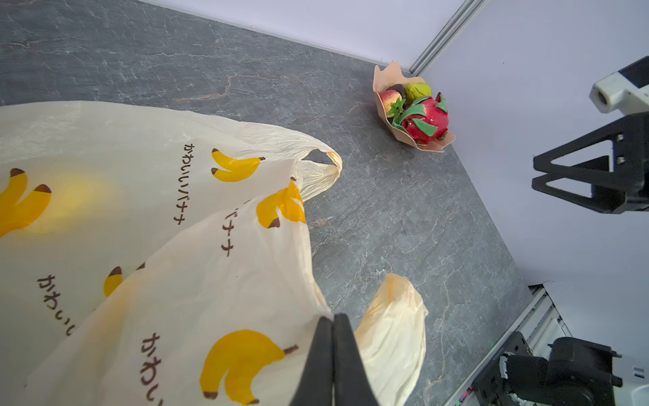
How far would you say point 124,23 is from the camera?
0.348 metres

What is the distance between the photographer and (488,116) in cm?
65.6

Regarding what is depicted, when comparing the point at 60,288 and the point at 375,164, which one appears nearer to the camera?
the point at 60,288

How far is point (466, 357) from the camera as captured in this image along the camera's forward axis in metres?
0.399

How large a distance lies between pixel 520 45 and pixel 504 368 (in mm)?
699

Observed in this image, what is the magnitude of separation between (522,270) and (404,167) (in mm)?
456

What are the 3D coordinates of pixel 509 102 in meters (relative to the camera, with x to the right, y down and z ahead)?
(0.489, -0.244, 0.613)

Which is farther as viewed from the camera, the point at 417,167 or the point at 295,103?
the point at 417,167

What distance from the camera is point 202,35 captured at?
0.411 metres

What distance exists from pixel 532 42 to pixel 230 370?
2.763 ft

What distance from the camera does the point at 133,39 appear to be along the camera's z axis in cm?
34.5

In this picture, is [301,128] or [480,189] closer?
[301,128]

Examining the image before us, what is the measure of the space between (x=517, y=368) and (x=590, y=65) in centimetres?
60.7

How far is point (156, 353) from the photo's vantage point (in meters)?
0.114

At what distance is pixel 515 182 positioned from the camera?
62.0 cm

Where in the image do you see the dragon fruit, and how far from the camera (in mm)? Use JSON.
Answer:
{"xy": [427, 121], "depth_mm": 500}

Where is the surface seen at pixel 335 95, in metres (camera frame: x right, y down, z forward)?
(0.017, -0.221, 0.520)

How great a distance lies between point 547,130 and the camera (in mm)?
559
